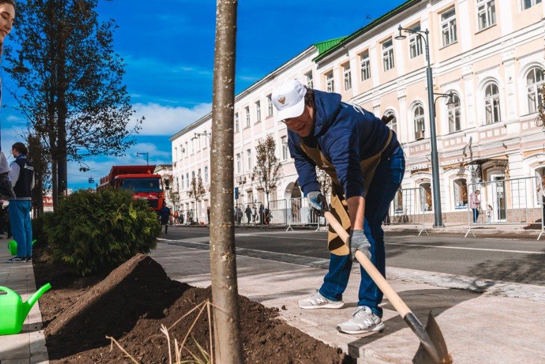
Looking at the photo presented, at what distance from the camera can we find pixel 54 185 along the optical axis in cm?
1361

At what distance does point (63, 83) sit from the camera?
1343 centimetres

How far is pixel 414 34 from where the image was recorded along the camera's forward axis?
28.5 m

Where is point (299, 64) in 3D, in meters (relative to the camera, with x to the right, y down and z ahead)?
(2.04, -8.79, 40.62)

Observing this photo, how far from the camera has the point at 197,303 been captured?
364cm

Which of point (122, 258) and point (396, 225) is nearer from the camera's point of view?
point (122, 258)

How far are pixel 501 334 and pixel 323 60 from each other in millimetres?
35485

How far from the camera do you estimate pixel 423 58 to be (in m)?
27.4

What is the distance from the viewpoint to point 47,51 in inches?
539

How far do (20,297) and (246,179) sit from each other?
44.7 metres

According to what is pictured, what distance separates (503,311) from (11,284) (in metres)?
4.88

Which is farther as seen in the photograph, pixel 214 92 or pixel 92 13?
pixel 92 13

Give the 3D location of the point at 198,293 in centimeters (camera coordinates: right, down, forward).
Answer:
(-54, 80, 387)

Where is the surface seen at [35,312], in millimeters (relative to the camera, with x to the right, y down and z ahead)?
(-1911, 1053, 4318)

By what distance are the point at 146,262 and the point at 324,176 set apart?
996 inches

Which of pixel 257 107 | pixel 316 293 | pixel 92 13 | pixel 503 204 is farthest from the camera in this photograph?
pixel 257 107

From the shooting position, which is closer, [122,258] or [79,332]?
[79,332]

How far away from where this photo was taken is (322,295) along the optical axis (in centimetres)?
412

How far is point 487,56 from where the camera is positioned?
77.7 ft

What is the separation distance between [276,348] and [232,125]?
54.0 inches

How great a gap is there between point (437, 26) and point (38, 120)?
66.1 ft

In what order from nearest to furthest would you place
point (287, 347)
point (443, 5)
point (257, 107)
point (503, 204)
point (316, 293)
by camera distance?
point (287, 347) → point (316, 293) → point (503, 204) → point (443, 5) → point (257, 107)

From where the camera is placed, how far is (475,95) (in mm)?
24399
